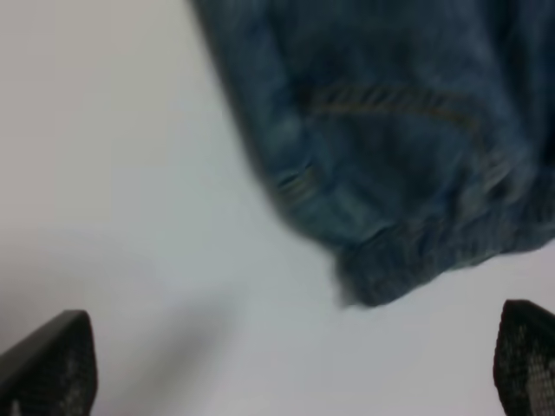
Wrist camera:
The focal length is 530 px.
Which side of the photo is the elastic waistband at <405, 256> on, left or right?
right
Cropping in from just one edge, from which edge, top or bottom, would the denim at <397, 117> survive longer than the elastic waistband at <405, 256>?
bottom
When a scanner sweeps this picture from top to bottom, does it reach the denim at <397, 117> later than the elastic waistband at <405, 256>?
no
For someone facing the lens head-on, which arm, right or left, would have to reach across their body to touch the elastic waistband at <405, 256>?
right
